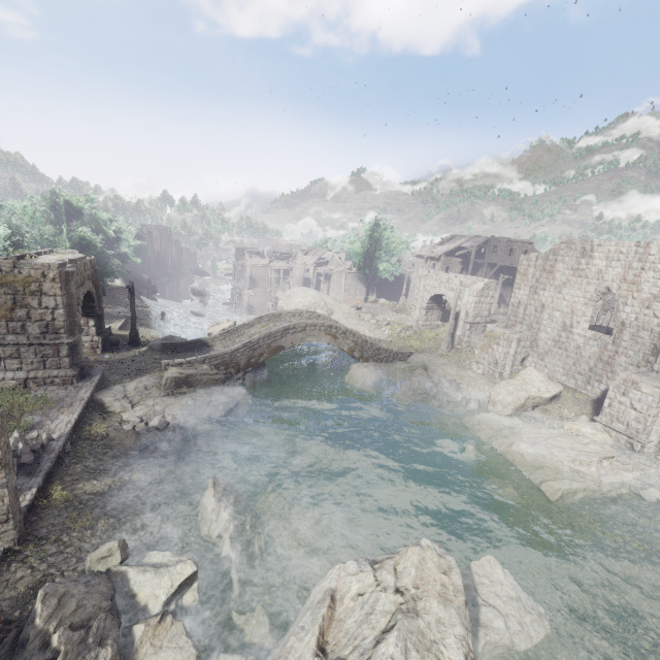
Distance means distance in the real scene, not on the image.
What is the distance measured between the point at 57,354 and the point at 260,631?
15.6 m

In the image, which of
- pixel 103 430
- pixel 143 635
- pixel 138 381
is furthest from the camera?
pixel 138 381

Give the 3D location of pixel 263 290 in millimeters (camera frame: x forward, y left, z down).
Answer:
(77125, 15546, -9279)

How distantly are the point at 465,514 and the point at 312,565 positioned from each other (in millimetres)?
6909

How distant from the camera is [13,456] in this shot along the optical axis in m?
11.3

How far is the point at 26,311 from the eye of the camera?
15.4 m

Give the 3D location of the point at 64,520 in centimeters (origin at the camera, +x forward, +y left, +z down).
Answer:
(983, 791, 567)

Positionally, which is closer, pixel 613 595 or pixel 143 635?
pixel 143 635

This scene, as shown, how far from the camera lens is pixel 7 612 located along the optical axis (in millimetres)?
7227

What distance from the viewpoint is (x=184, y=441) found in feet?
51.0

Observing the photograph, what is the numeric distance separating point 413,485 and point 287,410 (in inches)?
355

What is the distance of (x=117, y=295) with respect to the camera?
154 ft

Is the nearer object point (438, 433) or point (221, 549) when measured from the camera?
point (221, 549)

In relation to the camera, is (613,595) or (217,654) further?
(613,595)

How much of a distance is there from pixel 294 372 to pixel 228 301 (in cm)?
4047

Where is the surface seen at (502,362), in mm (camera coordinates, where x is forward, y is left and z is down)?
(24391, -12767, 2401)

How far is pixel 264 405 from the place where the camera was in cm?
2108

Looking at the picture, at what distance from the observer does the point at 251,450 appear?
16.8 metres

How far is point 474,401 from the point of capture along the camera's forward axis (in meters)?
22.2

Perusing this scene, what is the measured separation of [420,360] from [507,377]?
22.1 ft

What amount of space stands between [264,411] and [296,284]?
52994 mm

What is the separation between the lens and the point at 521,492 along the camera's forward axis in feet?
48.8

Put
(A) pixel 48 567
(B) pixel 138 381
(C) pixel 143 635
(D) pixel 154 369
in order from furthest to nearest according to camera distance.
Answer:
1. (D) pixel 154 369
2. (B) pixel 138 381
3. (A) pixel 48 567
4. (C) pixel 143 635
